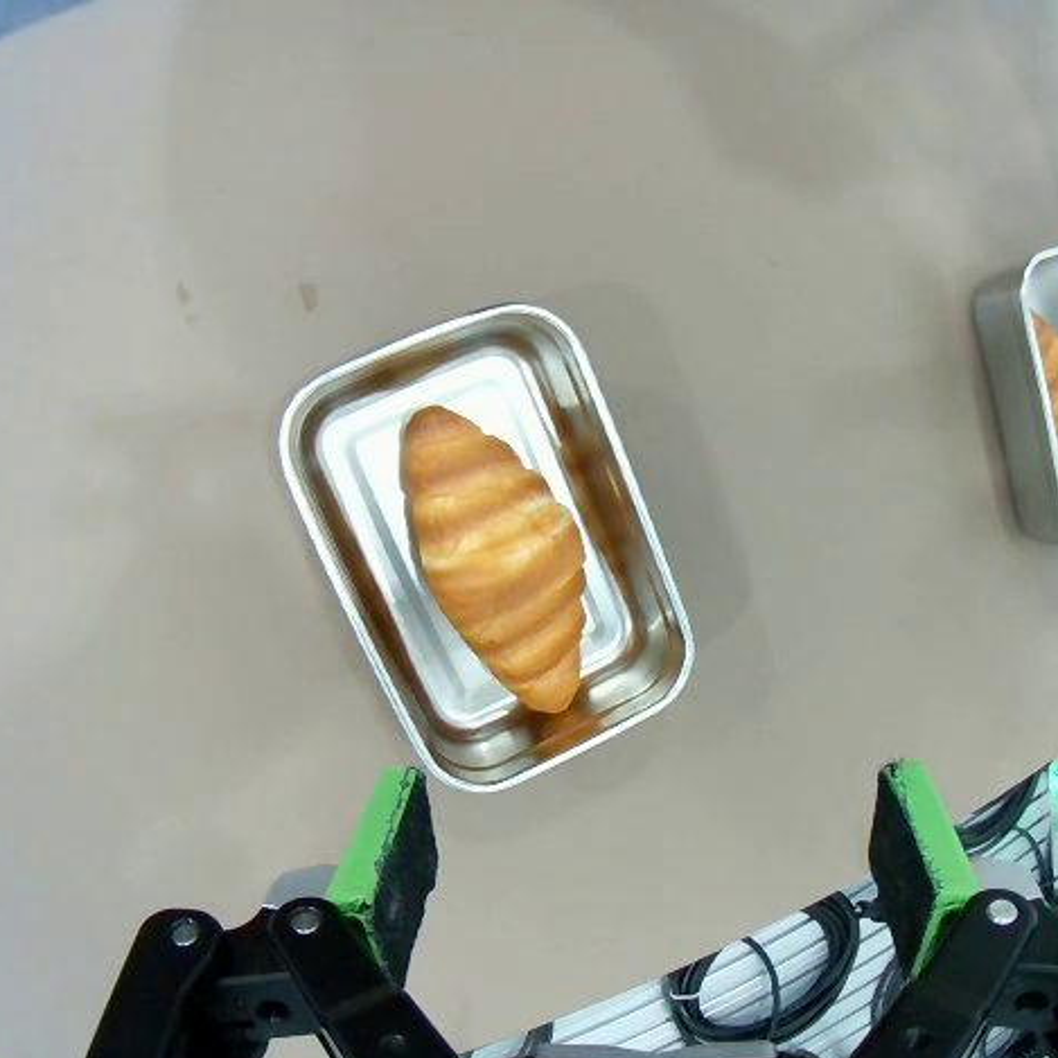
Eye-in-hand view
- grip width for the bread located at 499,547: 6.6 centimetres
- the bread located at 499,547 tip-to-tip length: 12.7 centimetres
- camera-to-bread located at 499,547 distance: 32.8 centimetres
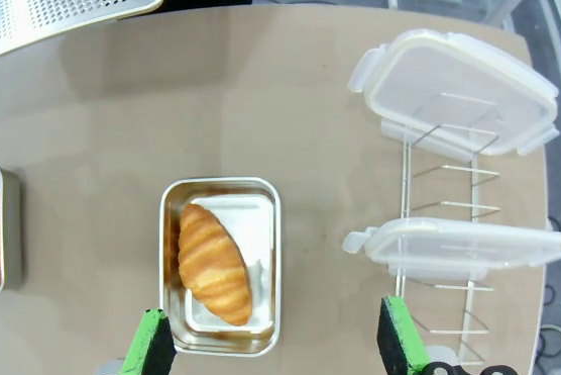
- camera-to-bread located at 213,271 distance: 38.0 centimetres
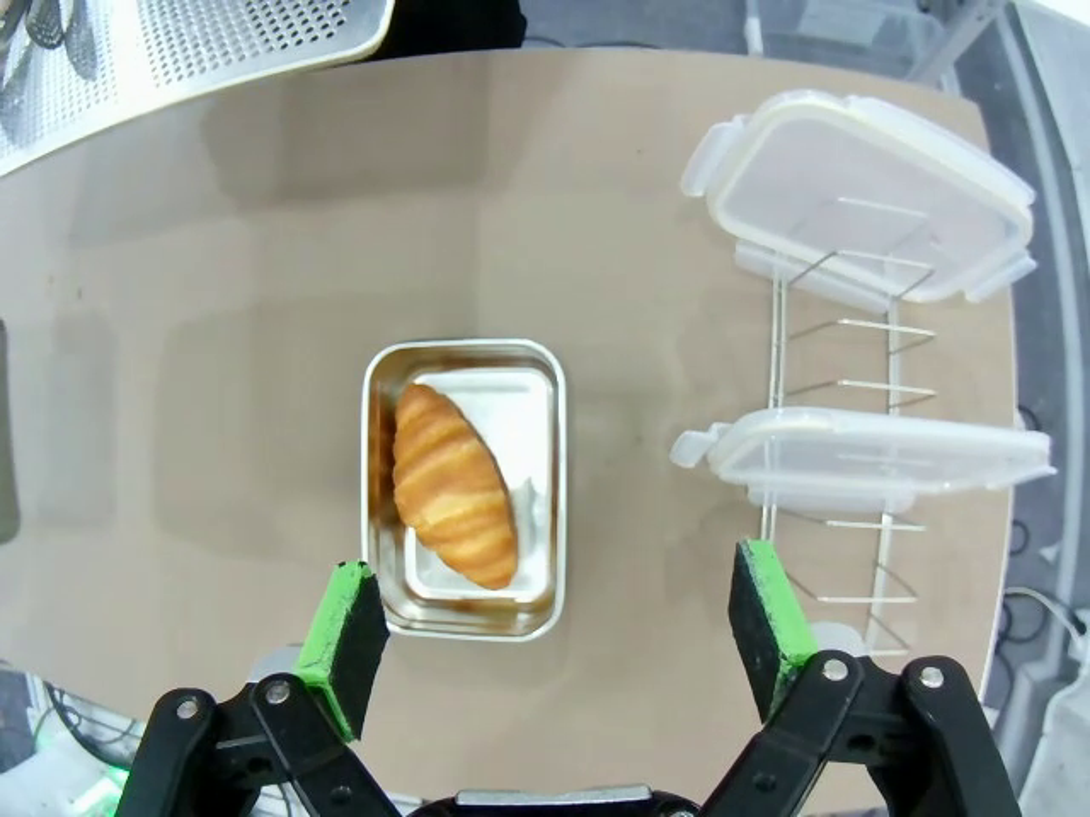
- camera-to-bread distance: 38.0 centimetres
